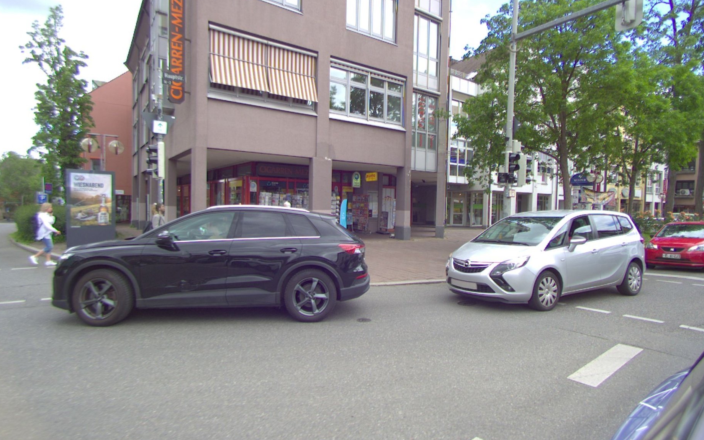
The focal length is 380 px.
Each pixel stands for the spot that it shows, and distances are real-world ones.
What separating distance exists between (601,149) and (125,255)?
17.7m

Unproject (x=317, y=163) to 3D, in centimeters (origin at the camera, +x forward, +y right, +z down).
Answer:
(1469, -133, -210)

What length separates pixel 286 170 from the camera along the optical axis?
16871 mm

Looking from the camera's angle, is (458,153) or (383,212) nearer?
(383,212)

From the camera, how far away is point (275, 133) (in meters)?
13.7

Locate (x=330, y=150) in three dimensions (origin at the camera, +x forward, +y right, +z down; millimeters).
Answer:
(15100, -845, -2678)

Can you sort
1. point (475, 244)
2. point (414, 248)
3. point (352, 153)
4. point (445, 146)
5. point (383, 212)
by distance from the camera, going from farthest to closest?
point (445, 146) > point (383, 212) > point (352, 153) > point (414, 248) > point (475, 244)

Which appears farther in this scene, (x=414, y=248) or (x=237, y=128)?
(x=414, y=248)

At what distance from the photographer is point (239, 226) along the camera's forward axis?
17.6 feet

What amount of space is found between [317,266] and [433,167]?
48.6 ft

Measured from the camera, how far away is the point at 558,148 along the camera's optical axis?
655 inches

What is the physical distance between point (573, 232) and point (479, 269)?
8.68 ft

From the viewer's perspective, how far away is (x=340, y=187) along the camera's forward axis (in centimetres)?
2015

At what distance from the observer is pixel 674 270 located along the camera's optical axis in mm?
11167

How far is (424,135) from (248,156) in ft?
28.3

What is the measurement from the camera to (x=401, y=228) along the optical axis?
17.7 m

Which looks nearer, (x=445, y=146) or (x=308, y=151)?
(x=308, y=151)

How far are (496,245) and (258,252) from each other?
159 inches

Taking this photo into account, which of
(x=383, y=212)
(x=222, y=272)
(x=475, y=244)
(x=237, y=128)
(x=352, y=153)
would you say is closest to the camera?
(x=222, y=272)

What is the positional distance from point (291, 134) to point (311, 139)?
34.2 inches

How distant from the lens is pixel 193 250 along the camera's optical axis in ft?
16.8

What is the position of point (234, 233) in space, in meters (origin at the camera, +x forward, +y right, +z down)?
(5.29, -1.64, 0.18)

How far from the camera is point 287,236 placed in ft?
17.8
